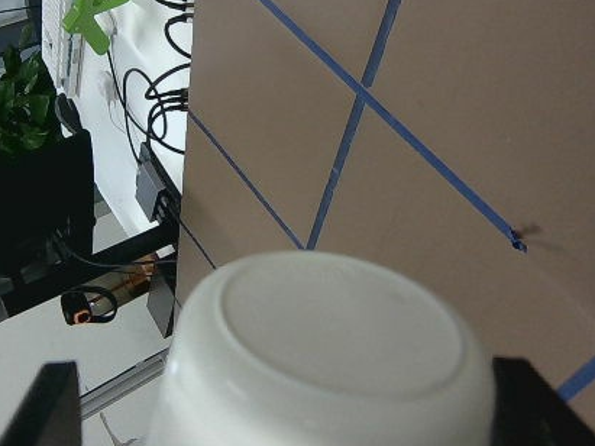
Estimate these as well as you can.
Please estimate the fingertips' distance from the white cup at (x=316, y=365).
The fingertips are 5.3cm from the white cup at (x=316, y=365).

